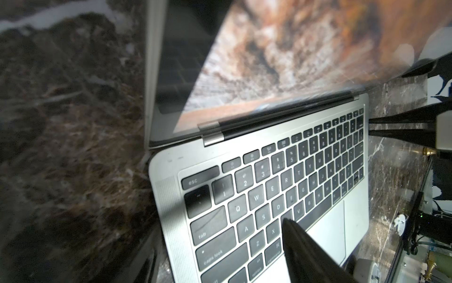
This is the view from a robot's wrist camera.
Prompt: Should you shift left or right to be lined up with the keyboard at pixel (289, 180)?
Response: right

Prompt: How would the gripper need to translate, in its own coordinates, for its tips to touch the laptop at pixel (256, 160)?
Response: right by 0.028 m, then up by 0.014 m, then forward by 0.044 m

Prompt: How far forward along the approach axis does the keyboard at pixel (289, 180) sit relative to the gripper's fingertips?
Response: around 0.055 m

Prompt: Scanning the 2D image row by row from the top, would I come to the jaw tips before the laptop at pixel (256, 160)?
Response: no

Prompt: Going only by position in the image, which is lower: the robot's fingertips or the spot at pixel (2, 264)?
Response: the spot at pixel (2, 264)

